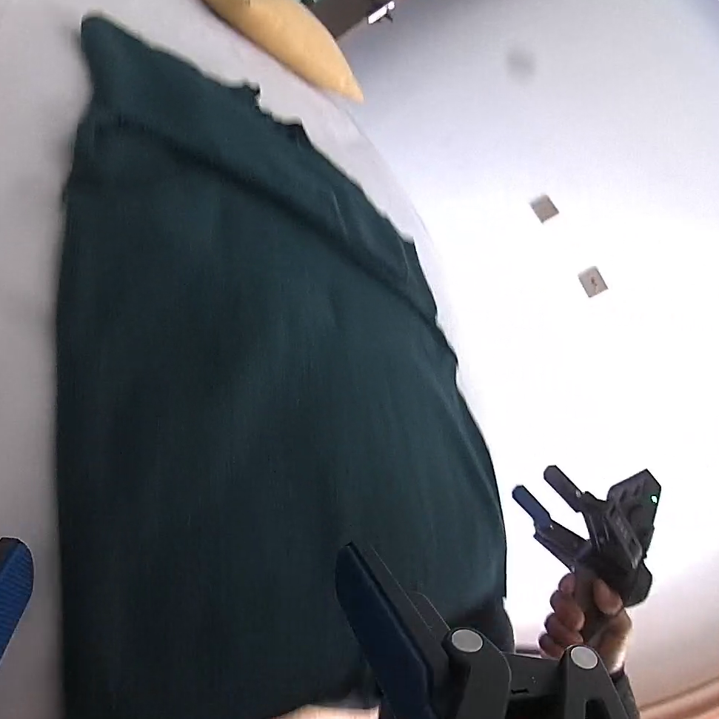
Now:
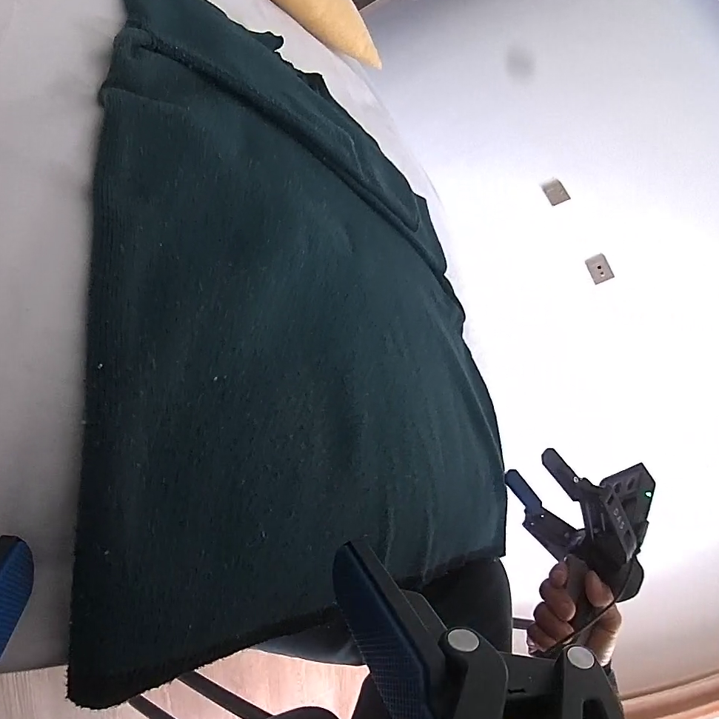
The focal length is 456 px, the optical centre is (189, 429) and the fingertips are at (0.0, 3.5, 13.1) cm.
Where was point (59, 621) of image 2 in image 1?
[55, 704]
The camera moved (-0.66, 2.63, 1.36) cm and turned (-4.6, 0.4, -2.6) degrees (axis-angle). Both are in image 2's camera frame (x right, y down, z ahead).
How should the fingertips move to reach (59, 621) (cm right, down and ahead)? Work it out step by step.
Match in image 1: (55, 704)
Lens distortion: too large to triangulate
Depth by eye ≈ 12.0 cm
Right of the camera ≈ -3.8 cm
Down from the camera ≈ 5.6 cm
Offset = (right, down, depth) - fingertips = (-3.8, 5.6, 12.0) - (0.0, 3.5, 13.1) = (-3.8, 2.1, -1.1) cm
Between the fingers? maybe
